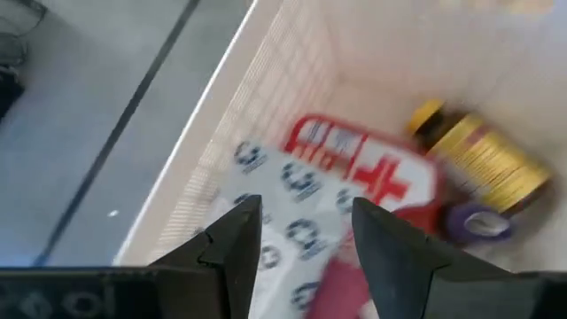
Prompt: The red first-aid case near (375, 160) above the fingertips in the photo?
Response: Yes.

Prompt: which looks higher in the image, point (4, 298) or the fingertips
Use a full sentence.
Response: In the image, the fingertips appear higher than point (4, 298).

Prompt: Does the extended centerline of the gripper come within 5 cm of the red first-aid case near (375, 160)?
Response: No

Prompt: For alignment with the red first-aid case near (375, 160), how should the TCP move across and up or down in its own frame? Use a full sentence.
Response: The gripper should go 7.9 cm to the right and 4.2 cm down.

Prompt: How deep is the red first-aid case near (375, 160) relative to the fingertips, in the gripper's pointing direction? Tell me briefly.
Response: Close to 17.3 cm.

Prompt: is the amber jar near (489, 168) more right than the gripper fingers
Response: Yes

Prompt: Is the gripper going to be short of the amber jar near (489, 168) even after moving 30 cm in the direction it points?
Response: No

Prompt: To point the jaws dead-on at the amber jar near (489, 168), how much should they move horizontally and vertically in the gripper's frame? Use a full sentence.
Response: Move the gripper 18.2 cm to the right and 4.3 cm down.

